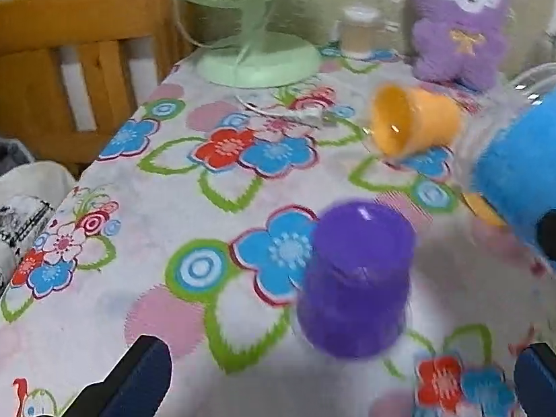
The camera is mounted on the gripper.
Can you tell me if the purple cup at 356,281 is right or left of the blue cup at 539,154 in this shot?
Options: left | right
left
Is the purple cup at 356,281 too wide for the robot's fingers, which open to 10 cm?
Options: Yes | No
No
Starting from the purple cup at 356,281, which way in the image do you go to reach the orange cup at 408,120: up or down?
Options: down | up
up
